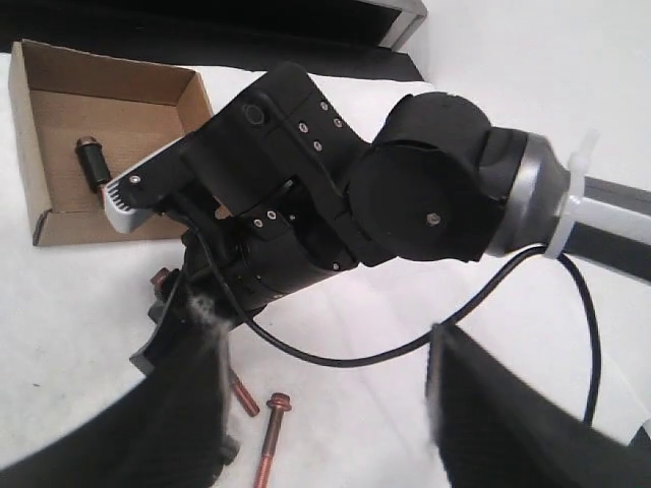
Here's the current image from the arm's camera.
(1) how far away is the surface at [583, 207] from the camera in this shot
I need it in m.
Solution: 0.222 metres
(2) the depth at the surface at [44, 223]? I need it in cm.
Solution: 34.3 centimetres
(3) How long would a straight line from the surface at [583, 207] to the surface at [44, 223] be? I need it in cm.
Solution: 32.6 centimetres
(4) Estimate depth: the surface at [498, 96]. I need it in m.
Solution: 0.728 metres
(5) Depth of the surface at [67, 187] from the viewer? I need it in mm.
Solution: 405 millimetres
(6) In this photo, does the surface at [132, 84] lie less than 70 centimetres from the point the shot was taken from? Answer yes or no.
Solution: Yes
